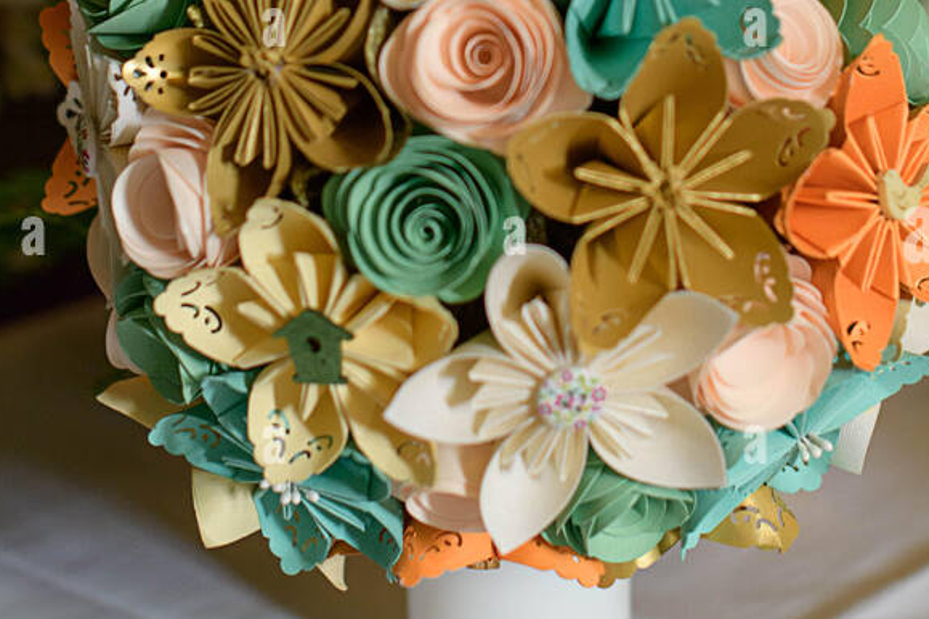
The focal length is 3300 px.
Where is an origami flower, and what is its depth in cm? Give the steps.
Pixel: (565, 398)
Edge pixels: (387, 416), (713, 348)
Apparent size = sqrt((713 - 387)^2 + (416 - 348)^2) = 333 px
Physical size: about 8.7 cm
Depth = focal length * physical size / apparent size = 3300 * 8.7 / 333 = 86.2 cm
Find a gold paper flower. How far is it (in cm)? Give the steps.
Pixel: (669, 188)
Edge pixels: (570, 300), (766, 100)
Apparent size = sqrt((766 - 570)^2 + (300 - 100)^2) = 280 px
Physical size: about 7.3 cm
Depth = focal length * physical size / apparent size = 3300 * 7.3 / 280 = 86.0 cm
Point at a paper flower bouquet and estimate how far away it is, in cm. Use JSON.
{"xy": [519, 154], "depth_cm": 84.9}
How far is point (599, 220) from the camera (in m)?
0.860
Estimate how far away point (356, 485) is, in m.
0.891
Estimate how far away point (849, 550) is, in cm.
109.3
